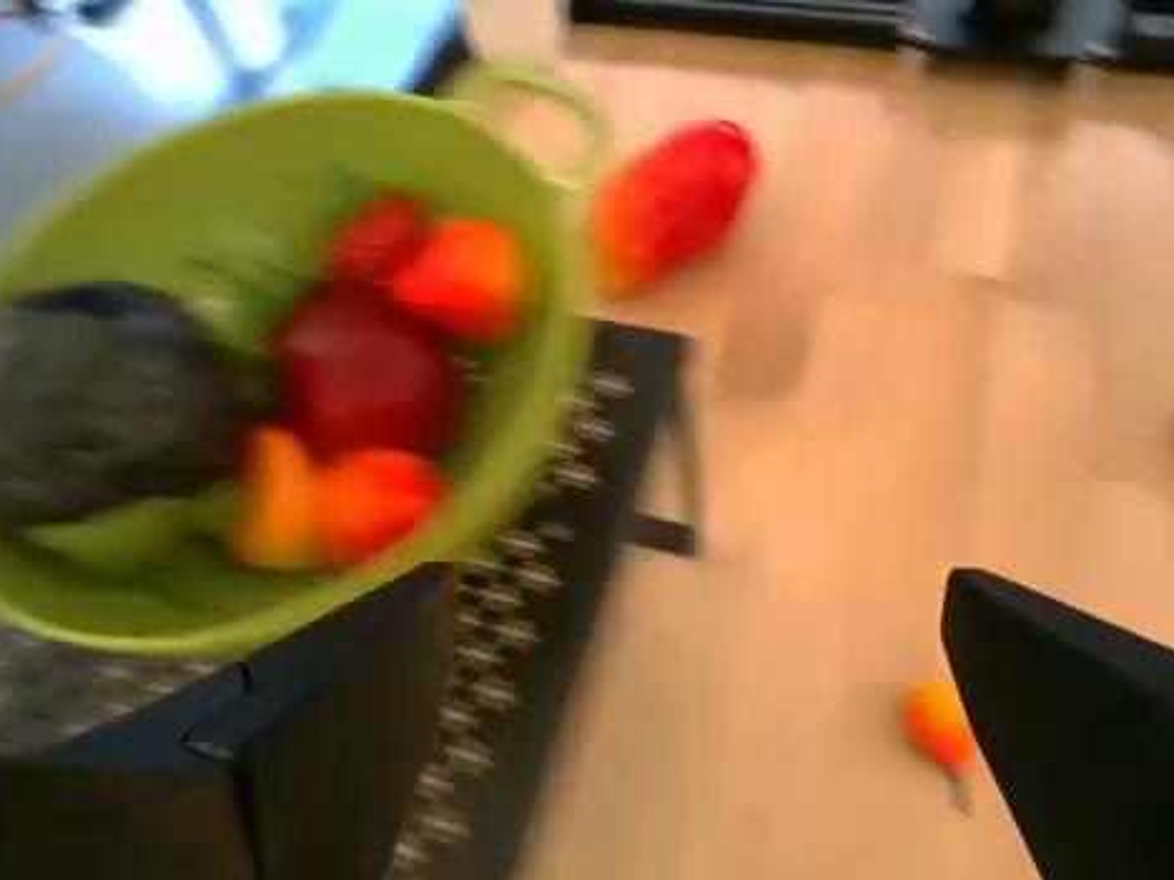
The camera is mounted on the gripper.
Tell me the actual length of the red strawberry at column 382, row 234. Give it in centimeters.
Answer:
approx. 3.0 cm
